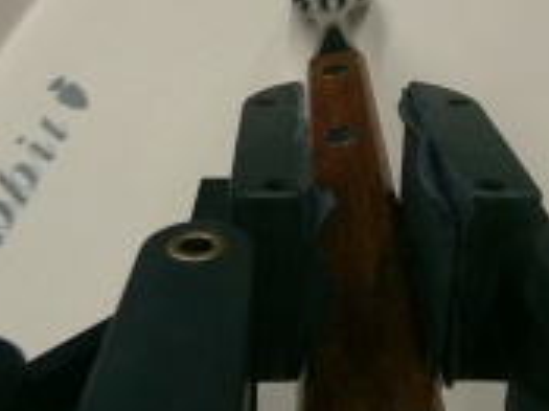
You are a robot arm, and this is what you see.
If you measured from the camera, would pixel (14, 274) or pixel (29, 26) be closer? pixel (14, 274)
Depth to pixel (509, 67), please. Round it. 0.18m
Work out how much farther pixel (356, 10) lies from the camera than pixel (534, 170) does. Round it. 0.04m
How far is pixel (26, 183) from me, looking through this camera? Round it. 0.21m
